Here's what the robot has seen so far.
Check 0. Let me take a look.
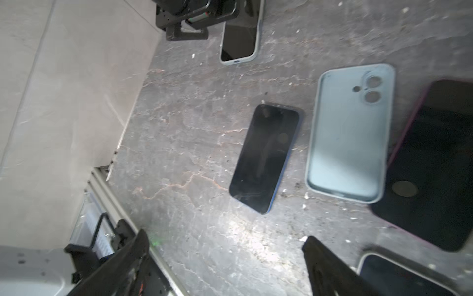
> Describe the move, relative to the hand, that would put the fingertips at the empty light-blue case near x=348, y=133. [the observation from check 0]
right: 155 mm / up: 10 mm / forward: 129 mm
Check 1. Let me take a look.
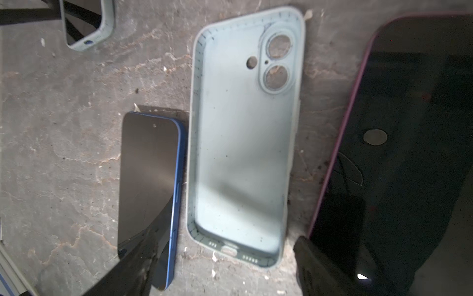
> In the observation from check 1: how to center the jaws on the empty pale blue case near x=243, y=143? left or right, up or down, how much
right: 14 mm / up: 37 mm
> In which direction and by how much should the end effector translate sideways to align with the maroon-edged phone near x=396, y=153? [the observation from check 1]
right: 84 mm
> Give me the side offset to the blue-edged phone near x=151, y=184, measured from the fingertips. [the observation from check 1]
left: 66 mm
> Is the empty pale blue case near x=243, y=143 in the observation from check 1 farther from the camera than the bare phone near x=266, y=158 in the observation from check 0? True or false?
false
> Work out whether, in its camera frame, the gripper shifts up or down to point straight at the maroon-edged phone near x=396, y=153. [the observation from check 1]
up
